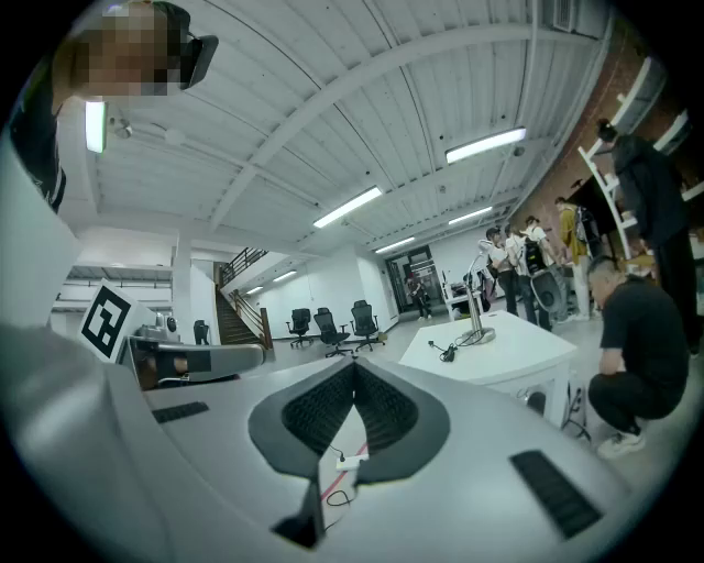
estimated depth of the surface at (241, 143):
1.3 m
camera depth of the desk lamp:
0.6 m
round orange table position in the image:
no round orange table in this image
